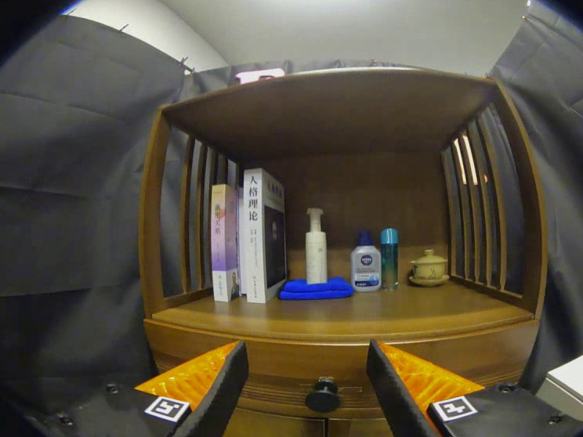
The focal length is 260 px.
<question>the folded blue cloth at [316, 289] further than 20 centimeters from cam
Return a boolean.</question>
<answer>True</answer>
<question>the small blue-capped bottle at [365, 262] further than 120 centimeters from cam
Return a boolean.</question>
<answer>False</answer>
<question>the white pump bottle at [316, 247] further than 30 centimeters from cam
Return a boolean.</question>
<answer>True</answer>
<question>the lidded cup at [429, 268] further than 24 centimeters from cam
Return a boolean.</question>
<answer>True</answer>
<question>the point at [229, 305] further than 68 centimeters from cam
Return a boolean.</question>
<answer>False</answer>
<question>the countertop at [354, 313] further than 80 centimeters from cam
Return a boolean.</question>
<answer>False</answer>
